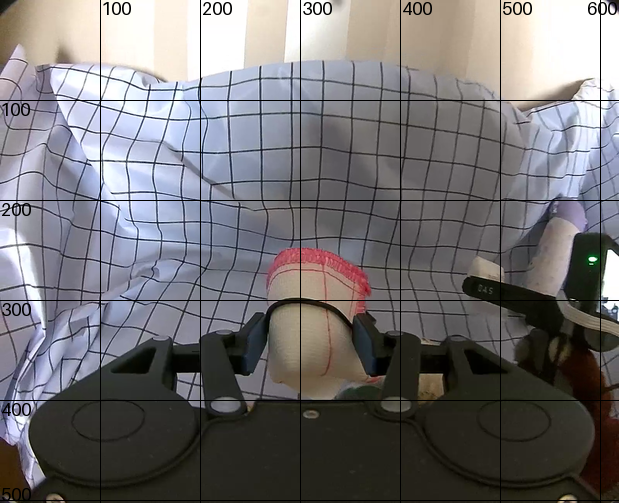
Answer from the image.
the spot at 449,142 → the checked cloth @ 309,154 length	170 millimeters.
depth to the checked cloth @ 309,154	310 millimeters.
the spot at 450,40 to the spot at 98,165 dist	471 millimeters.
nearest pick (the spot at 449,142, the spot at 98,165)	The spot at 98,165.
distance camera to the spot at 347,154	312 millimeters.
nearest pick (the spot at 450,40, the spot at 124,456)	The spot at 124,456.
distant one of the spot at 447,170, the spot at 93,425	The spot at 447,170.
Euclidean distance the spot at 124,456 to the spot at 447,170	379 millimeters.
